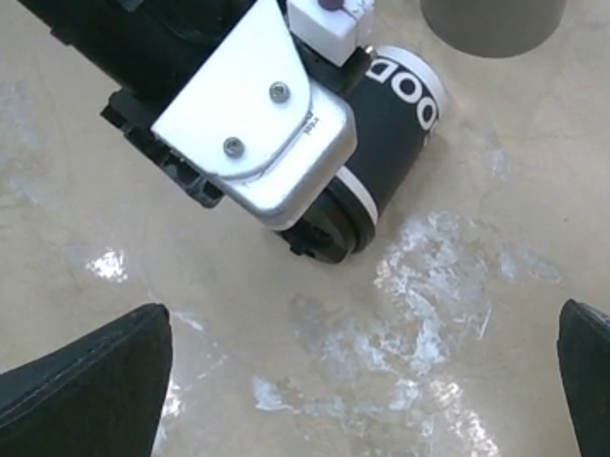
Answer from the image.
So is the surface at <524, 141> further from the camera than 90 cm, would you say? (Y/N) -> N.
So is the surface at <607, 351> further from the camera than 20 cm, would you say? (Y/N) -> N.
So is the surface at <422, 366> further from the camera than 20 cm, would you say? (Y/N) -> Y.
